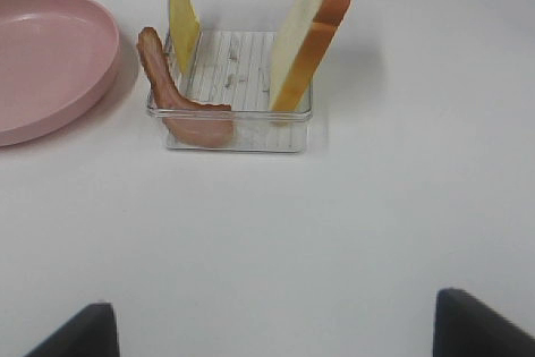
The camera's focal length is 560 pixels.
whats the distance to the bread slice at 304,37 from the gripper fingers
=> 34.6 centimeters
